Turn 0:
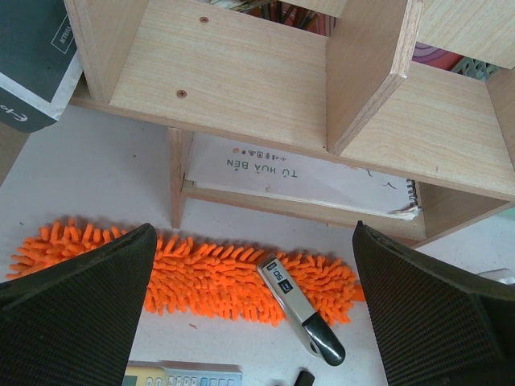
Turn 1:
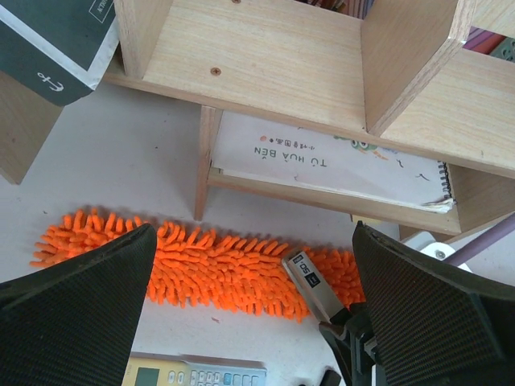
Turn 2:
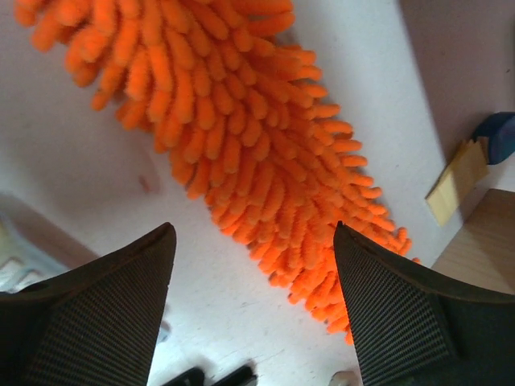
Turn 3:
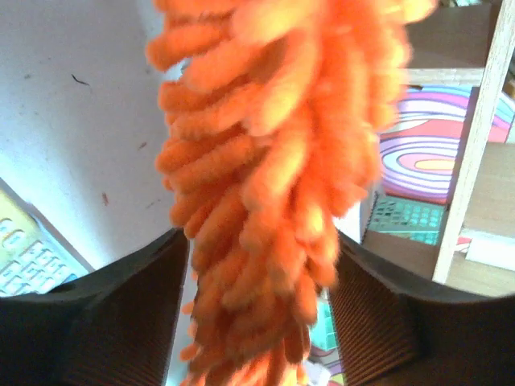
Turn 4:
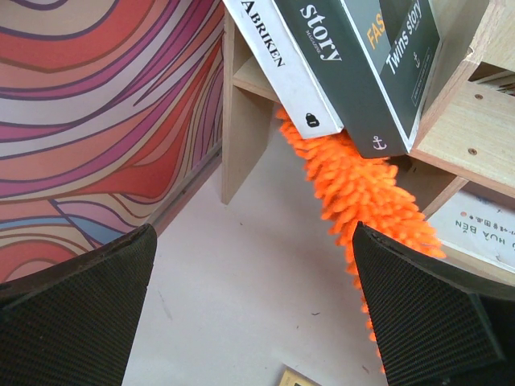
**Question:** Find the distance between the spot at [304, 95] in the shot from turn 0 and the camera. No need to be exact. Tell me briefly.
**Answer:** Looks like 0.28 meters.

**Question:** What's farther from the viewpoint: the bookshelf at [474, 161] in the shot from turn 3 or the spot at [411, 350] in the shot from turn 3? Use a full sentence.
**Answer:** The bookshelf at [474, 161] in the shot from turn 3, it's more distant.

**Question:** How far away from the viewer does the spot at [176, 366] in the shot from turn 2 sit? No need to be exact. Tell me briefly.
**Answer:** Around 0.20 meters.

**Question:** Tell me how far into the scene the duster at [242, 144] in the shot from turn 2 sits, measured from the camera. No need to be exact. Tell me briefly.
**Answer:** 0.15 meters, roughly.

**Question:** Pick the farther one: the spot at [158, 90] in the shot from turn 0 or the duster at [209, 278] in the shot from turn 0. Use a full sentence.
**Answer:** My answer is the duster at [209, 278] in the shot from turn 0.

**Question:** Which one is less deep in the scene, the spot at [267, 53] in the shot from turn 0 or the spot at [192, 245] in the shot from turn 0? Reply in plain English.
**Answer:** The spot at [267, 53] in the shot from turn 0, by the look of it.

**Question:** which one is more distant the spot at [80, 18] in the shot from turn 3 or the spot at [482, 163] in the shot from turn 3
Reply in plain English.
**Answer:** The spot at [482, 163] in the shot from turn 3, by depth.

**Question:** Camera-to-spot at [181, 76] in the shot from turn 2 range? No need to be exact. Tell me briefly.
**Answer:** About 0.13 meters.

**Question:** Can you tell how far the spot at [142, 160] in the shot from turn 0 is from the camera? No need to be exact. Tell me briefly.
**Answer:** Maybe 0.49 meters.

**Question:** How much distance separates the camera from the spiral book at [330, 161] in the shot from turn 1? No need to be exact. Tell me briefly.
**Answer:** Approximately 0.37 meters.

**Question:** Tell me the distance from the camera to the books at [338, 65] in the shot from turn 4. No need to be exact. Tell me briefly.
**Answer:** Estimated at 0.22 meters.

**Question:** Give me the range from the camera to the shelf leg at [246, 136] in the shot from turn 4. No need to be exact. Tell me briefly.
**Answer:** Looks like 0.46 meters.

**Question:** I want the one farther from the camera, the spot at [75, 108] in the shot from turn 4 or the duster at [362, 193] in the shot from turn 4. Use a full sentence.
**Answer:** The spot at [75, 108] in the shot from turn 4 is the farther one.

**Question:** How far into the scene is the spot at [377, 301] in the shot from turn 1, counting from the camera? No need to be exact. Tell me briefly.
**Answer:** Roughly 0.12 meters from the viewpoint.

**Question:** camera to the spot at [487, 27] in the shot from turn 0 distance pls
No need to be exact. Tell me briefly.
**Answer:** Maybe 0.29 meters.

